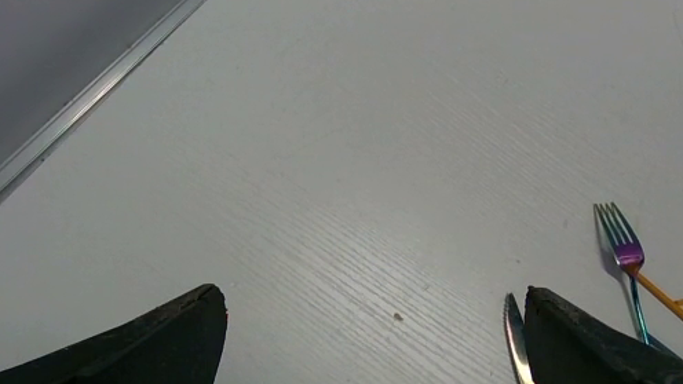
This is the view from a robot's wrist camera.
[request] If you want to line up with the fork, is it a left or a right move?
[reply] Easy: right.
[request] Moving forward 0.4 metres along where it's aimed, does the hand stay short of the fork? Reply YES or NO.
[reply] NO.
